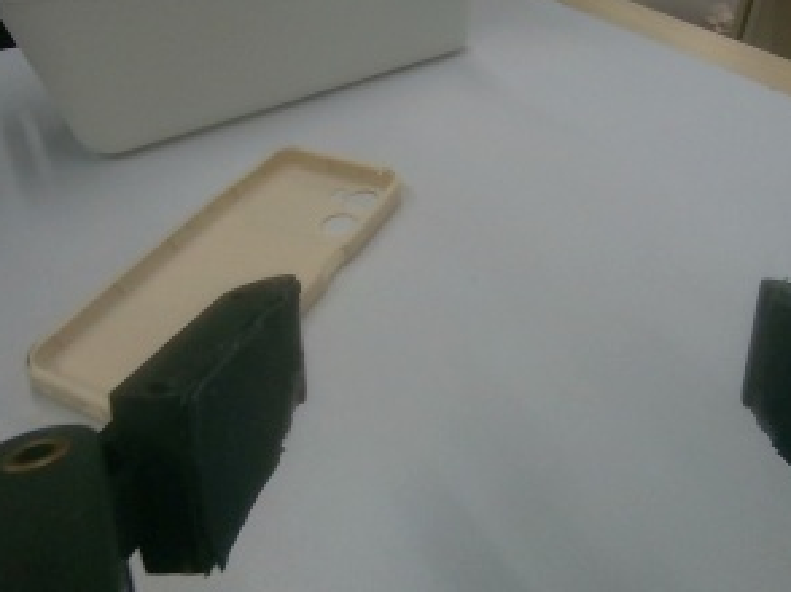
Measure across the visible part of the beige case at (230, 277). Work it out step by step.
Real size ≈ 17.1 cm
Opposite edges: (72, 405), (370, 166)
Apparent size = √((370 - 72)² + (405 - 166)²) = 382 px
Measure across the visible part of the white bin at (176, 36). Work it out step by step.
Real size ≈ 24.9 cm
Opposite edges: (22, 49), (453, 49)
Apparent size = 453 - 22 = 431 px
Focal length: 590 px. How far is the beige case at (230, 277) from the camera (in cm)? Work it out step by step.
Depth = focal length · real size / apparent size = 590 · 17.1 / 382 = 26.4 cm
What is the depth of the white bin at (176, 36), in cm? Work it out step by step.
Depth = focal length · real size / apparent size = 590 · 24.9 / 431 = 34.1 cm
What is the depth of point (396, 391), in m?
0.219
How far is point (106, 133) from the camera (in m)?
0.323
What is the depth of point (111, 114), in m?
0.317
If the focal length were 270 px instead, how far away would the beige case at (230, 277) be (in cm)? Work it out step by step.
Depth = focal length · real size / apparent size = 270 · 17.1 / 382 = 12.1 cm
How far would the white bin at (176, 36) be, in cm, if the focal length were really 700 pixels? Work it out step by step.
Depth = focal length · real size / apparent size = 700 · 24.9 / 431 = 40.4 cm
